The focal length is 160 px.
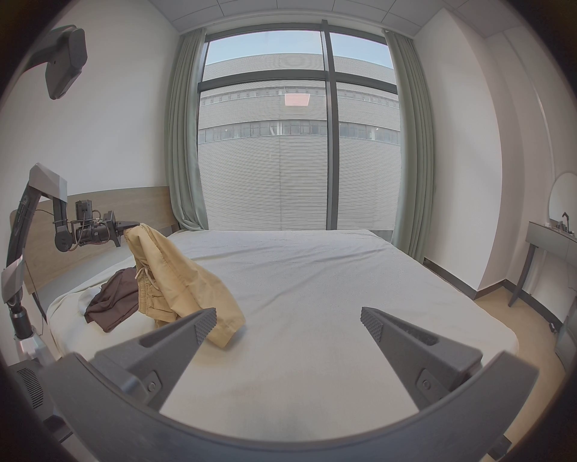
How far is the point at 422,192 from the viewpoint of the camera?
1.245 metres

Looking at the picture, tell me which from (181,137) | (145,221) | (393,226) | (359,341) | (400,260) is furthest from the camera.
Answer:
(393,226)

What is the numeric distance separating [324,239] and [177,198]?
140.9 cm

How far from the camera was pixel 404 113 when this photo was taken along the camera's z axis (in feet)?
3.607

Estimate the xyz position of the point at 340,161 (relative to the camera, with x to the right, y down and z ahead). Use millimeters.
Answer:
(495, -663, 1364)

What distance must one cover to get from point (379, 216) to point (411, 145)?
80.9 centimetres

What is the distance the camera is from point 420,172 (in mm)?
1207

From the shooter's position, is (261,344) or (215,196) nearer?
(261,344)

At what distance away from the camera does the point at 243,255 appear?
2.974ft

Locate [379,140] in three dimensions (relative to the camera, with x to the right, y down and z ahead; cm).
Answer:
(92.5, -91.8, 129.6)

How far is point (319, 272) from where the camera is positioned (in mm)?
718

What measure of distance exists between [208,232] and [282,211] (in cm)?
76.9

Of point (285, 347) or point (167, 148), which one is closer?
point (285, 347)

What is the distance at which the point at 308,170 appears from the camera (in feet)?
4.903

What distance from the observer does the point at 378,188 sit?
1412mm

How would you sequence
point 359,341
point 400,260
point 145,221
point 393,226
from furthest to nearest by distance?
point 393,226, point 145,221, point 400,260, point 359,341

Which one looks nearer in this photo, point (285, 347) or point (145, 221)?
point (285, 347)

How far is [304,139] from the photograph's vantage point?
141.2 cm

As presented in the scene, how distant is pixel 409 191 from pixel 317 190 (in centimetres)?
94.0

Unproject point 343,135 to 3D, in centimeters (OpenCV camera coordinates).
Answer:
(53.6, -92.5, 130.4)

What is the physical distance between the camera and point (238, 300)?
52.7cm

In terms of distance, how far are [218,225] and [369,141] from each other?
5.890ft

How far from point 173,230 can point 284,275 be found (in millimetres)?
1376
